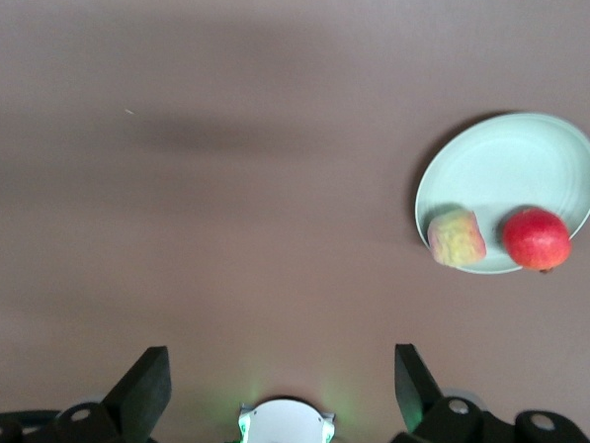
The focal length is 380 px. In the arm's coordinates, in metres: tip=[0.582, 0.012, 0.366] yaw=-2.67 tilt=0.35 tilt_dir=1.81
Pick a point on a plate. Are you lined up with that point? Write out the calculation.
Plate: at (502, 166)
Where the gripper would land: (319, 135)
Error right in the image ≈ 0.236 m
Error up in the image ≈ -0.037 m
Image right, in the arm's axes = (cos(yaw), sin(yaw)) = (cos(-2.67), sin(-2.67)) = (-0.891, -0.454)
Image up, in the arm's axes = (-sin(yaw), cos(yaw)) = (0.454, -0.891)
Move = error right × image right + error up × image up = 0.236 × (-0.891, -0.454) + (-0.037) × (0.454, -0.891) = (-0.227, -0.074) m
Target = tip + move = (0.582, 0.012) + (-0.227, -0.074) = (0.355, -0.062) m
Length of the move = √((-0.227)² + (-0.074)²) = 0.239 m
Lined up (within 0.02 m)? 0.239 ≥ 0.02, so no
